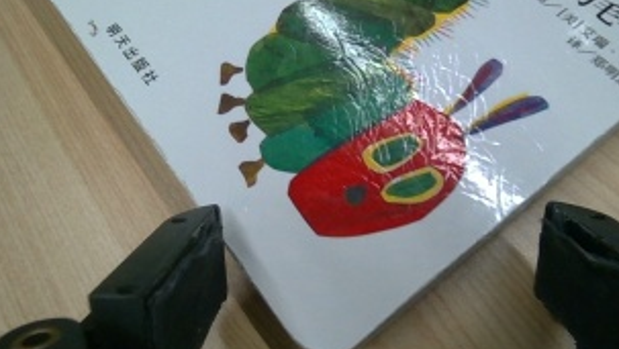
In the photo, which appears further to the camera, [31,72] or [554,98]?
[31,72]

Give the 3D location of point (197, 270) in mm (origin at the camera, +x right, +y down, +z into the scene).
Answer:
(-18, 16, 74)

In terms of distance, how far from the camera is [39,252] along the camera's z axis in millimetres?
118

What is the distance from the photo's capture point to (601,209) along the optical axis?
104 millimetres

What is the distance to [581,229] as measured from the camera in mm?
72

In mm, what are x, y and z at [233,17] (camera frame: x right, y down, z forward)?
(-20, -41, 120)

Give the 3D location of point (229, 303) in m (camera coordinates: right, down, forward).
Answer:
(-0.018, 0.029, 0.101)

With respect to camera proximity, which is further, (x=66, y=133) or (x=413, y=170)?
(x=66, y=133)

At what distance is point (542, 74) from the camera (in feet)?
0.325

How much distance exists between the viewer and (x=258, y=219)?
0.093m

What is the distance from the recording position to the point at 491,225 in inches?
3.42

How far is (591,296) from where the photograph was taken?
0.067 metres

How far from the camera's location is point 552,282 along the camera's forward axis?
3.04 inches

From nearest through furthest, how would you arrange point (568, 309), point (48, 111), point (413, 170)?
point (568, 309) → point (413, 170) → point (48, 111)

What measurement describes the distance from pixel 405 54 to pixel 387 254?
0.160 ft

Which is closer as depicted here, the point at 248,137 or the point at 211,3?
the point at 248,137

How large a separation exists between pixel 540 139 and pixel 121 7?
116 millimetres

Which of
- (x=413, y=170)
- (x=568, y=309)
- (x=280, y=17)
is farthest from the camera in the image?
(x=280, y=17)

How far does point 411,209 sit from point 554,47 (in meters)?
0.053

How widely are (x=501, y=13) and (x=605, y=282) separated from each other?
0.235 ft

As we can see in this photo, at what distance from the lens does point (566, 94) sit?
0.316 ft

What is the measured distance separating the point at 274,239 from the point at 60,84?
96mm
